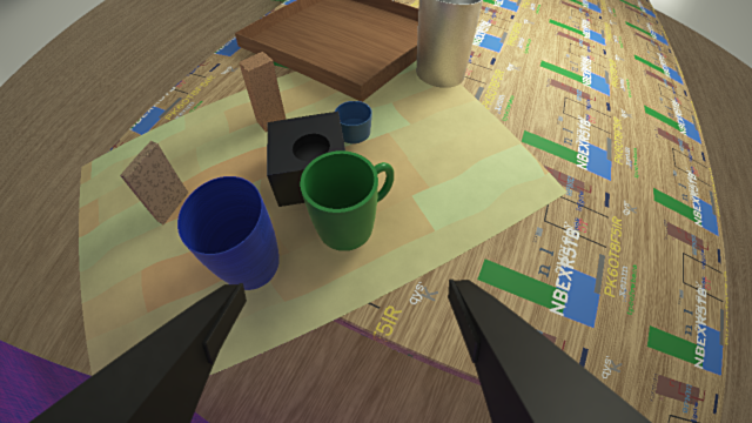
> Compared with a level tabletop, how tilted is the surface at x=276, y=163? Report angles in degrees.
0 degrees.
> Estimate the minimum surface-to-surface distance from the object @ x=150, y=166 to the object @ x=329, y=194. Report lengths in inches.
7 inches.
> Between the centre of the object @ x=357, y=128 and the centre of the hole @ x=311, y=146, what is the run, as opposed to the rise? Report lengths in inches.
4 inches.
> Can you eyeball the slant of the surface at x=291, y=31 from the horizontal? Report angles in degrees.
0 degrees.
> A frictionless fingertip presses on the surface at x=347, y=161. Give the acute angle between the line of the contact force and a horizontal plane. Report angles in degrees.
1 degree.
